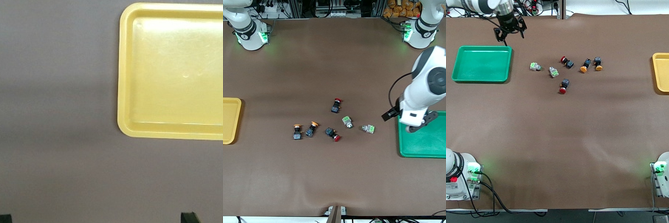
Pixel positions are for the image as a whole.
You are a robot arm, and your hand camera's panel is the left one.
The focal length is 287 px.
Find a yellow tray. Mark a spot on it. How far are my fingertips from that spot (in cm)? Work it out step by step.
Where the fingertips would meet: at (97, 218), depth ~ 16.4 cm
Yellow tray: at (126, 69), depth ~ 57.1 cm
Forward = object depth - fingertip depth = 57.1 - 16.4 = 40.7 cm
Right of the fingertips ~ 3.2 cm
Down from the fingertips ~ -14.8 cm
Straight-line distance = sqrt(forward**2 + right**2 + down**2) = sqrt(40.7**2 + 3.2**2 + (-14.8)**2) = 43.4 cm
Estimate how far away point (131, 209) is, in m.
0.66
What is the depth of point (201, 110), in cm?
59.8
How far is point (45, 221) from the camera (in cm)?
68.3
